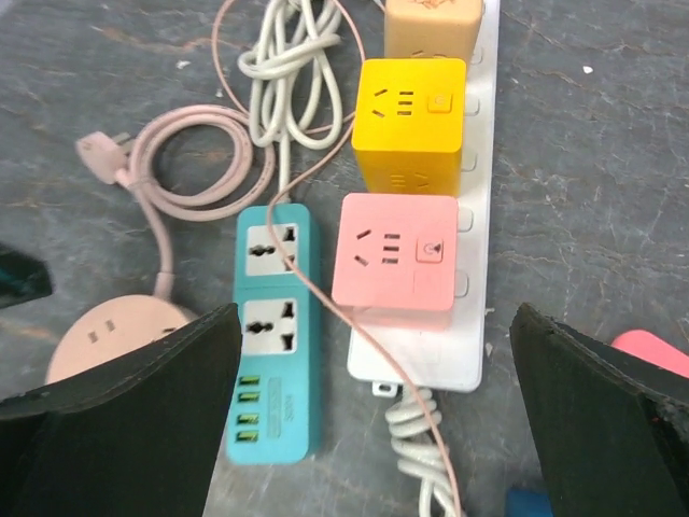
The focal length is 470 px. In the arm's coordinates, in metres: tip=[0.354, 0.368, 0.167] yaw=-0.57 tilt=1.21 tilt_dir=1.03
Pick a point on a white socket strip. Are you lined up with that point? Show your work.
White socket strip: at (438, 355)
Going straight down, the gripper lands at: (392, 357)
Offset right in the image ≈ 0.026 m
Offset up in the image ≈ 0.001 m
Image right, in the arm's axes = (cos(yaw), sin(yaw)) = (cos(-0.57), sin(-0.57)) = (0.842, -0.540)
Image up, in the arm's axes = (-sin(yaw), cos(yaw)) = (0.540, 0.842)
Move = offset right · image right + offset up · image up = 0.026 · (0.842, -0.540) + 0.001 · (0.540, 0.842) = (0.022, -0.013) m
New position = tip + move = (0.354, 0.368) + (0.022, -0.013) = (0.376, 0.355) m
Length of the move = √(0.022² + (-0.013)²) = 0.026 m
Lined up (within 0.02 m)? 0.026 ≥ 0.02, so no
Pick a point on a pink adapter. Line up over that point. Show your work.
Pink adapter: at (394, 275)
Going straight down, the gripper lands at: (392, 357)
Offset right in the image ≈ 0.004 m
Offset up in the image ≈ 0.033 m
Image right, in the arm's axes = (cos(yaw), sin(yaw)) = (cos(-0.57), sin(-0.57)) = (0.842, -0.540)
Image up, in the arm's axes = (-sin(yaw), cos(yaw)) = (0.540, 0.842)
Move = offset right · image right + offset up · image up = 0.004 · (0.842, -0.540) + 0.033 · (0.540, 0.842) = (0.021, 0.026) m
New position = tip + move = (0.354, 0.368) + (0.021, 0.026) = (0.375, 0.394) m
Length of the move = √(0.021² + 0.026²) = 0.033 m
Lined up before moving (within 0.02 m)? 0.033 ≥ 0.02, so no
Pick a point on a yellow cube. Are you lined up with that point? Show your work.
Yellow cube: at (407, 139)
Going straight down, the gripper lands at: (392, 357)
Offset right in the image ≈ 0.011 m
Offset up in the image ≈ 0.107 m
Image right, in the arm's axes = (cos(yaw), sin(yaw)) = (cos(-0.57), sin(-0.57)) = (0.842, -0.540)
Image up, in the arm's axes = (-sin(yaw), cos(yaw)) = (0.540, 0.842)
Move = offset right · image right + offset up · image up = 0.011 · (0.842, -0.540) + 0.107 · (0.540, 0.842) = (0.067, 0.084) m
New position = tip + move = (0.354, 0.368) + (0.067, 0.084) = (0.421, 0.452) m
Length of the move = √(0.067² + 0.084²) = 0.107 m
Lined up (within 0.02 m)? 0.107 ≥ 0.02, so no
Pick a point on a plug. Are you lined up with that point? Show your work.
Plug: at (102, 150)
Going straight down, the gripper lands at: (392, 357)
Offset right in the image ≈ -0.206 m
Offset up in the image ≈ 0.147 m
Image right, in the arm's axes = (cos(yaw), sin(yaw)) = (cos(-0.57), sin(-0.57)) = (0.842, -0.540)
Image up, in the arm's axes = (-sin(yaw), cos(yaw)) = (0.540, 0.842)
Move = offset right · image right + offset up · image up = -0.206 · (0.842, -0.540) + 0.147 · (0.540, 0.842) = (-0.094, 0.235) m
New position = tip + move = (0.354, 0.368) + (-0.094, 0.235) = (0.260, 0.603) m
Length of the move = √((-0.094)² + 0.235²) = 0.253 m
Lined up (within 0.02 m)? 0.253 ≥ 0.02, so no
